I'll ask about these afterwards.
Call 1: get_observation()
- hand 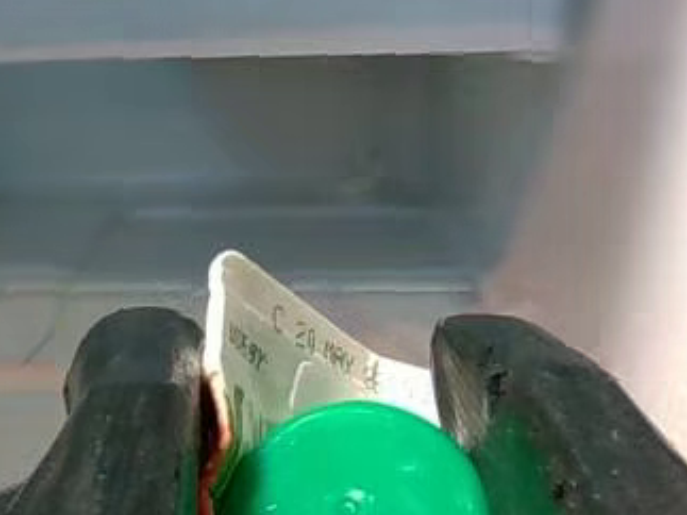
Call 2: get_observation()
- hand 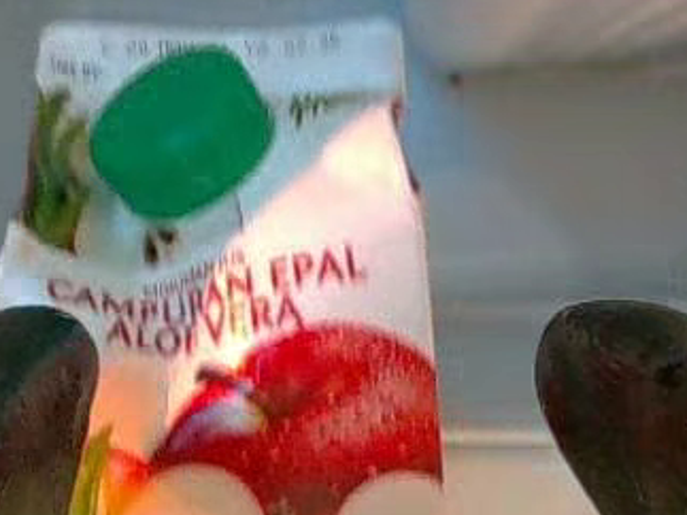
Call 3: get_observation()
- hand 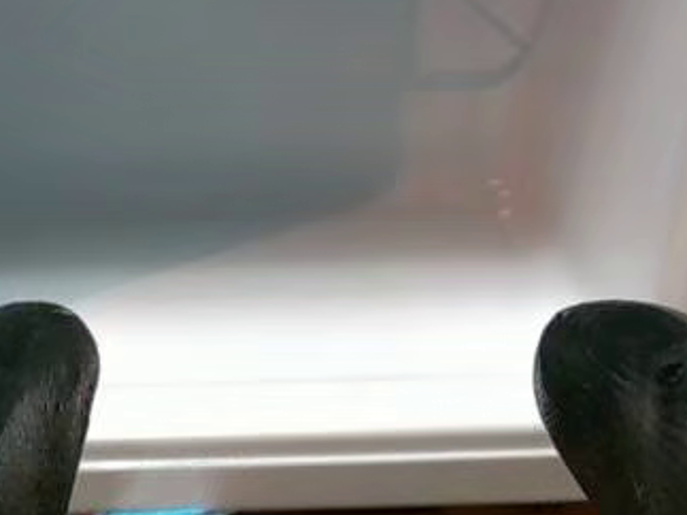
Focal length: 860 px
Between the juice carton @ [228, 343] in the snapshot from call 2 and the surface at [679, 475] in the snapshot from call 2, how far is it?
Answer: Roughly 6.5 centimeters.
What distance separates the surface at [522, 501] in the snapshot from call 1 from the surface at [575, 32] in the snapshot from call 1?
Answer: About 17.0 centimeters.
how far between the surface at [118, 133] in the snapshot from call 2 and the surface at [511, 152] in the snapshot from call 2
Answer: Approximately 20.5 centimeters.
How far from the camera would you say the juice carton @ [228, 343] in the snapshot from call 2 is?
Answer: Estimated at 12.4 centimeters.
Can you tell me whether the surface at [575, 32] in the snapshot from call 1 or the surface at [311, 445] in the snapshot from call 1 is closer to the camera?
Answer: Should be the surface at [311, 445] in the snapshot from call 1.
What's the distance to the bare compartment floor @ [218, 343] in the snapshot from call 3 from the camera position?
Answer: Depth: 33.7 centimeters.
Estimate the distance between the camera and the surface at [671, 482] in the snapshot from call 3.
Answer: 7.7 centimeters from the camera.
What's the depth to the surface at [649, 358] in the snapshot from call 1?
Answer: Its depth is about 20.5 centimeters.
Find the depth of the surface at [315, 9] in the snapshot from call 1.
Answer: About 22.2 centimeters.
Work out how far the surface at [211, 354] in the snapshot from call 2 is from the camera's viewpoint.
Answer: That's 12.3 centimeters.
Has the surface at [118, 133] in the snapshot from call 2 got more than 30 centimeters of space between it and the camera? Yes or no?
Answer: no
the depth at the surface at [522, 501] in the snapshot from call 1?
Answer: Looks like 7.6 centimeters.
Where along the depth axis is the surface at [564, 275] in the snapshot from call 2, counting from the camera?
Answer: Roughly 32.5 centimeters.
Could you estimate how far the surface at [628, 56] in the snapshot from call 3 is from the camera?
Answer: About 30.8 centimeters from the camera.
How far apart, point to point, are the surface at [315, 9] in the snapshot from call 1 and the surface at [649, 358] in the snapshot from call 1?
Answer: Just about 11.8 centimeters.
